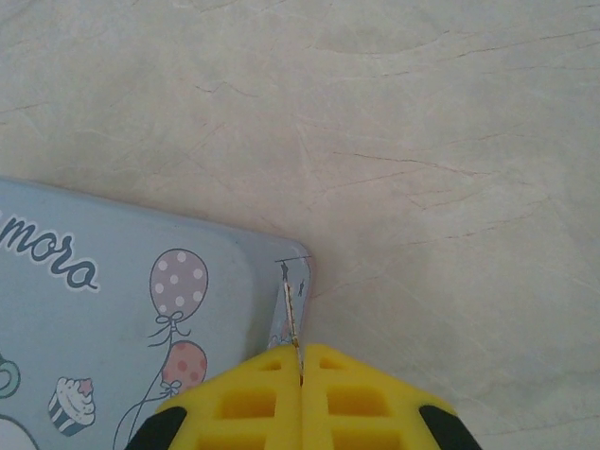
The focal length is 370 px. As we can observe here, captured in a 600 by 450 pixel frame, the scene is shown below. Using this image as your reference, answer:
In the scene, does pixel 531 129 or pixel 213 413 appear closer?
pixel 213 413

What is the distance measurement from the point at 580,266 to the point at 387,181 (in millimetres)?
77

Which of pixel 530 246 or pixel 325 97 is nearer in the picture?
pixel 530 246

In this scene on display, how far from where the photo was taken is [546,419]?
5.38 inches

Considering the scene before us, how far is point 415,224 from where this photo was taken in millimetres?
150

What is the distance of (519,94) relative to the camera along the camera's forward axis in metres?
0.143

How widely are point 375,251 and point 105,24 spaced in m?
0.177

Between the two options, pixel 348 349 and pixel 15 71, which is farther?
pixel 15 71

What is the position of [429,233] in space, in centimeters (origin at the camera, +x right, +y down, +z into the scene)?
(5.1, 0.3, 14.9)

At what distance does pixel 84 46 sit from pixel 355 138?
5.93 inches

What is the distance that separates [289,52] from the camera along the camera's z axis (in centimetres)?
16.5

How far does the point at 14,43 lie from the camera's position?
0.201 metres

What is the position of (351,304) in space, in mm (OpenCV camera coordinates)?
(21, 33, 154)

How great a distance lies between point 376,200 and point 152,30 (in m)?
0.138

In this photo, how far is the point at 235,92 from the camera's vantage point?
0.170 meters

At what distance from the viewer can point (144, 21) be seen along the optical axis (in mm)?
183

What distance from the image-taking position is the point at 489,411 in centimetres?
14.1
